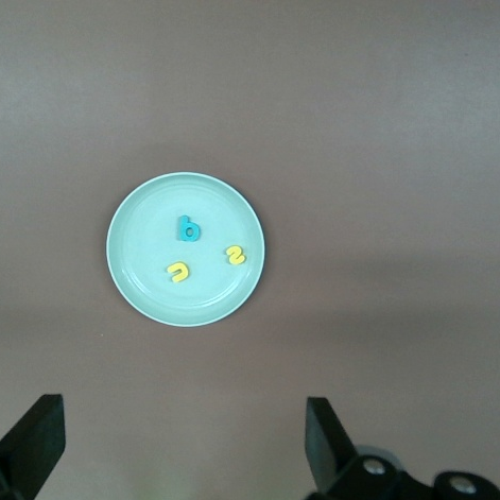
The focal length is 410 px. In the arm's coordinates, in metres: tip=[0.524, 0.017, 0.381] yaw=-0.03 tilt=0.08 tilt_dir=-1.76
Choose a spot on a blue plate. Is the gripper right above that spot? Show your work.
Blue plate: pixel (151, 238)
Going straight down, the gripper lands at: (208, 244)
Error right in the picture: about -0.073 m
Error up in the picture: about 0.009 m
Picture right, in the arm's axes = (cos(yaw), sin(yaw)) = (cos(-0.03), sin(-0.03)) = (1.000, -0.030)
Picture up, in the arm's axes = (-sin(yaw), cos(yaw)) = (0.030, 1.000)
Move = error right * picture right + error up * picture up = -0.073 * (1.000, -0.030) + 0.009 * (0.030, 1.000) = (-0.073, 0.011) m
New position = tip + move = (0.524, 0.017) + (-0.073, 0.011) = (0.451, 0.028) m
Length of the move = sqrt((-0.073)^2 + 0.011^2) = 0.074 m
Lined up (within 0.02 m)? 0.074 >= 0.02, so no
